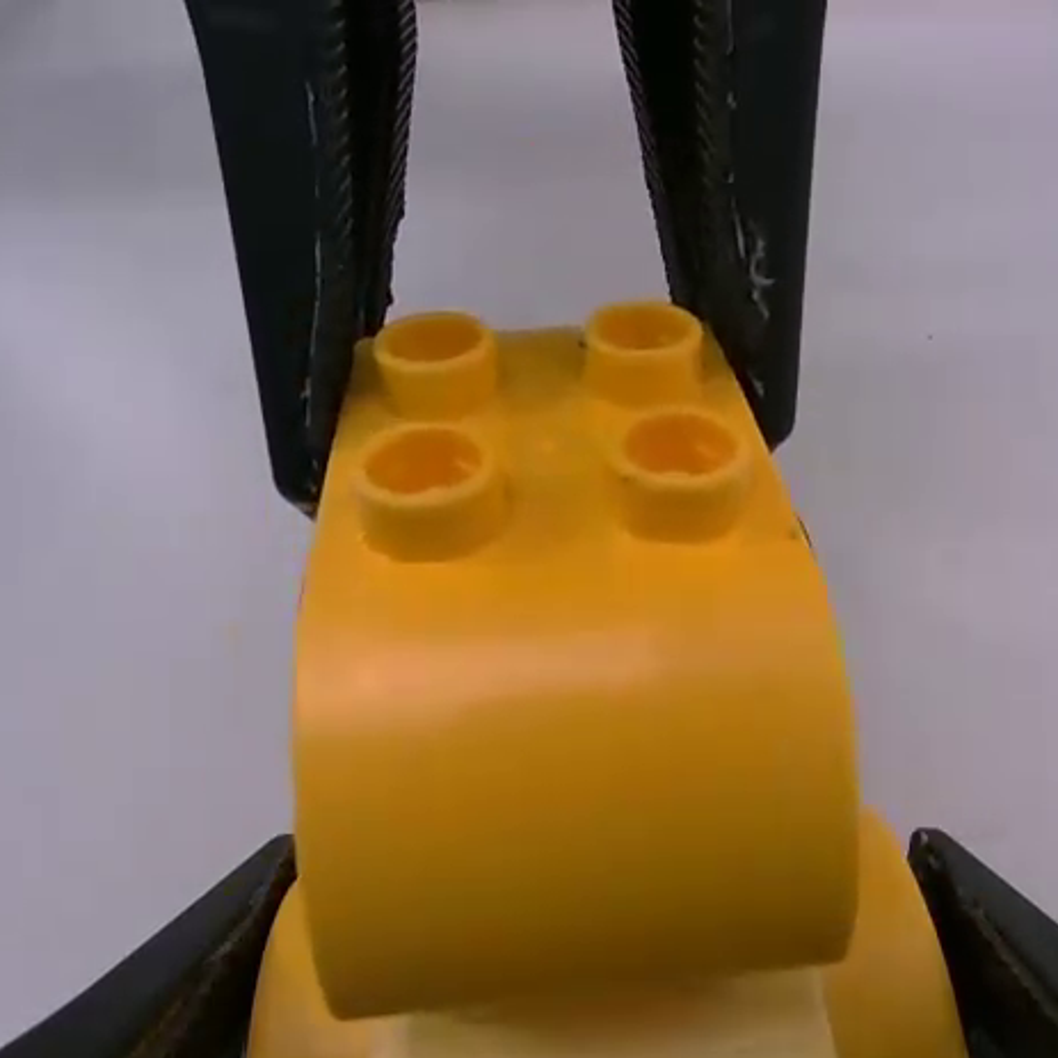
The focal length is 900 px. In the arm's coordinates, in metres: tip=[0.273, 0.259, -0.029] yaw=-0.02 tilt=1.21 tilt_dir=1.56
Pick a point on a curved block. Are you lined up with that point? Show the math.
Curved block: at (574, 757)
Where the gripper would land, going straight down: (617, 887)
Gap right in the picture ≈ -0.002 m
Gap up in the picture ≈ -0.012 m (measured parallel to the ground, though from here the point appears above the landing spot)
Picture right, in the arm's axes = (cos(yaw), sin(yaw)) = (cos(-0.02), sin(-0.02)) = (1.000, -0.020)
Picture up, in the arm's axes = (-sin(yaw), cos(yaw)) = (0.020, 1.000)
Move = gap right * picture right + gap up * picture up = -0.002 * (1.000, -0.020) + (-0.012) * (0.020, 1.000) = (-0.002, -0.012) m
Target = tip + move = (0.273, 0.259) + (-0.002, -0.012) = (0.271, 0.247) m
Length of the move = sqrt((-0.002)^2 + (-0.012)^2) = 0.012 m
Lined up (within 0.02 m)? 0.012 < 0.02, so yes
